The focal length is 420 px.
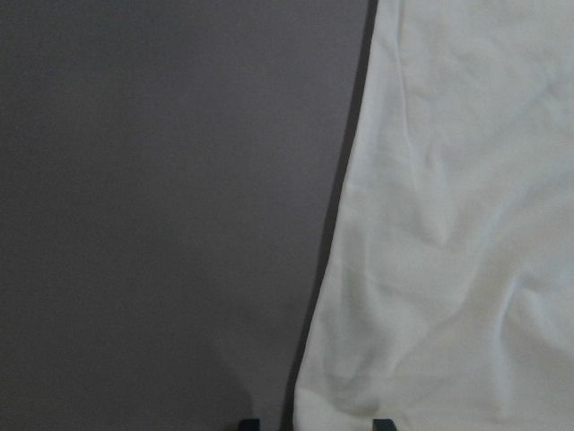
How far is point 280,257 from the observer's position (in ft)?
0.518

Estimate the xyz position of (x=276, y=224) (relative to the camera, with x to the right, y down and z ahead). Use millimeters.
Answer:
(-4, 2, 158)

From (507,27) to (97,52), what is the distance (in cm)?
16.7

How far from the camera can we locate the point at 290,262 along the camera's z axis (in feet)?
0.519

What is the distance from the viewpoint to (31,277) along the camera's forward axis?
0.145 metres

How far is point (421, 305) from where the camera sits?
16.1cm

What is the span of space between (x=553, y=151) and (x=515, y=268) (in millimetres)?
53

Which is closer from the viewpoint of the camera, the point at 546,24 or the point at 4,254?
the point at 4,254

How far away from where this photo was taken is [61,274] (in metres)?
0.147

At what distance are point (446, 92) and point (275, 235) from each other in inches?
3.60

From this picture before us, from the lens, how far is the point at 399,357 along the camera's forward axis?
15.8 cm

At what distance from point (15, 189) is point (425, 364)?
0.163m

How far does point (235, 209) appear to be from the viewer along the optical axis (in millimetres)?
157

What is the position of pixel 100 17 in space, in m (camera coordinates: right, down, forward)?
(-0.070, -0.074, 0.155)

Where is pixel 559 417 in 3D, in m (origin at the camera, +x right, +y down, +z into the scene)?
(0.109, 0.080, 0.166)

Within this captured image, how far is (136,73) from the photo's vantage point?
6.10 inches

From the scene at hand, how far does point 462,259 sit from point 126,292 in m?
0.128

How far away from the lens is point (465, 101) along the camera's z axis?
0.563 feet

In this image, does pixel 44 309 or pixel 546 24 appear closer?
pixel 44 309

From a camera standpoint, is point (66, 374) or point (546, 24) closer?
point (66, 374)

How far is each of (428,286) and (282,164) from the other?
0.074 m
